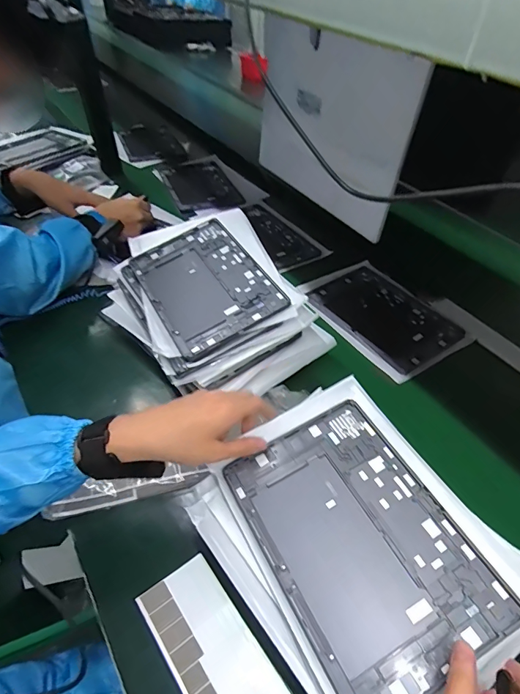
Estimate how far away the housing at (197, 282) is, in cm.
62.0
